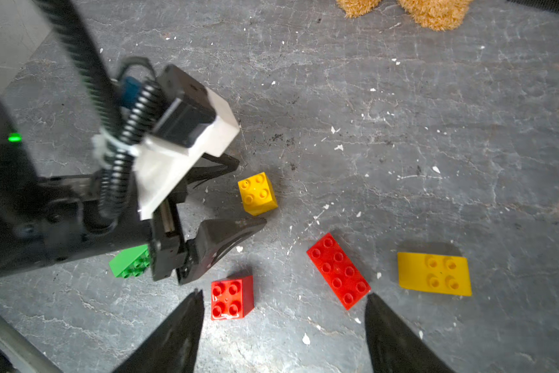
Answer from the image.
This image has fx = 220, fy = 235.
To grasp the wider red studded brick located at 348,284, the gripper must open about 1.2 inches.
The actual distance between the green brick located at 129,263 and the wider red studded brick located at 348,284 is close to 9.2 inches.
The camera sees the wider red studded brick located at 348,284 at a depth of 8.5 inches.
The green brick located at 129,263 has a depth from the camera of 9.3 inches.
